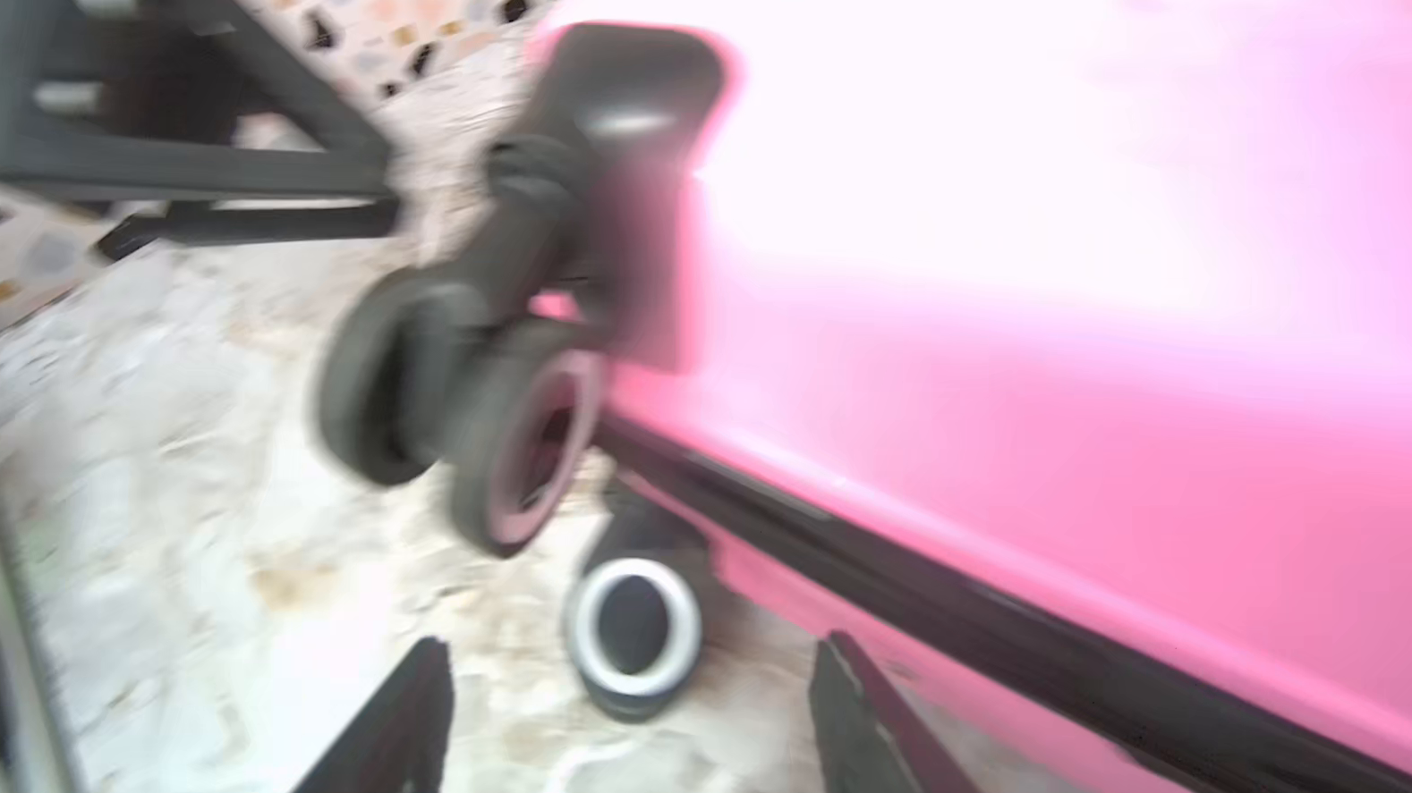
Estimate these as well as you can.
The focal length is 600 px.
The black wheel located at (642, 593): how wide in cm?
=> 5.5 cm wide.
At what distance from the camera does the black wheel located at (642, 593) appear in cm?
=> Looks like 23.9 cm.
